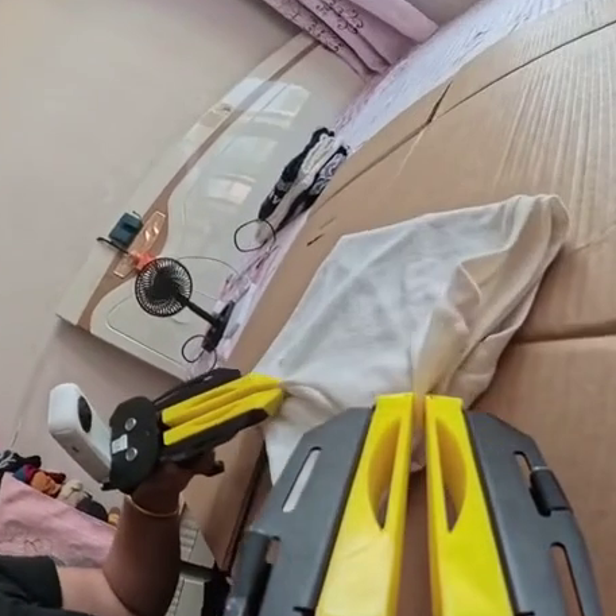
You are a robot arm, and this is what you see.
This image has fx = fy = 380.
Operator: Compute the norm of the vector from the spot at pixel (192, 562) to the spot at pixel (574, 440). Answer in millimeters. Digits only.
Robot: 1774
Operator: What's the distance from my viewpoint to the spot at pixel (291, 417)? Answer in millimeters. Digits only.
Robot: 458
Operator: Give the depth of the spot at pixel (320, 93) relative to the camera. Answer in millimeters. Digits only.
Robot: 2900
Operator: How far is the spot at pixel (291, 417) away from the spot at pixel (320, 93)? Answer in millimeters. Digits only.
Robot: 3061
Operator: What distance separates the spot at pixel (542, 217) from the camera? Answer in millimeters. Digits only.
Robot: 263
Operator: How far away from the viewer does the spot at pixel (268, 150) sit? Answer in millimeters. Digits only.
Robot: 2578
